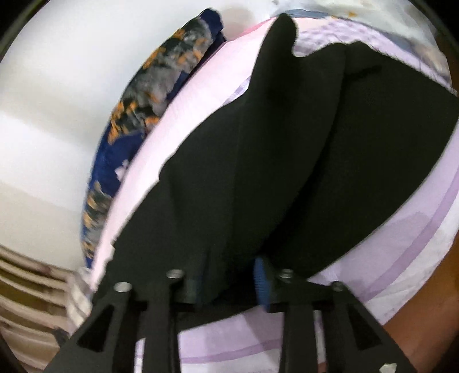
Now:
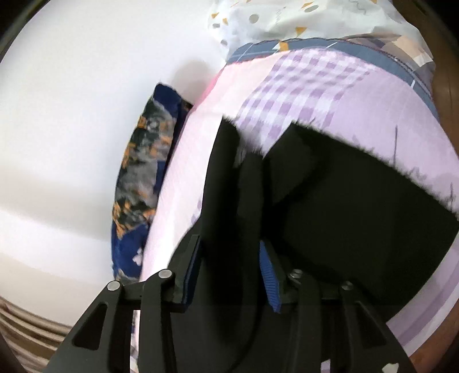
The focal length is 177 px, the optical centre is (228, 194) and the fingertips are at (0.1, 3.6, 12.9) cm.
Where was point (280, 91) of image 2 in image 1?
[338, 31]
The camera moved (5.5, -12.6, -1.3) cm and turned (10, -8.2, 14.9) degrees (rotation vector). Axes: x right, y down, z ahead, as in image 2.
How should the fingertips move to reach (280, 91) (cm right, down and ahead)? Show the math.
In image 1: (338, 31)
Lens distortion: too large to triangulate
Estimated depth ≈ 16.0 cm
Right of the camera ≈ 5.6 cm
Down from the camera ≈ -11.0 cm
Offset = (right, down, depth) − fingertips = (5.6, -11.0, 16.0) − (0.1, 3.6, 12.9) = (5.5, -14.6, 3.1) cm
If I closed now, would that point be between the fingertips? no
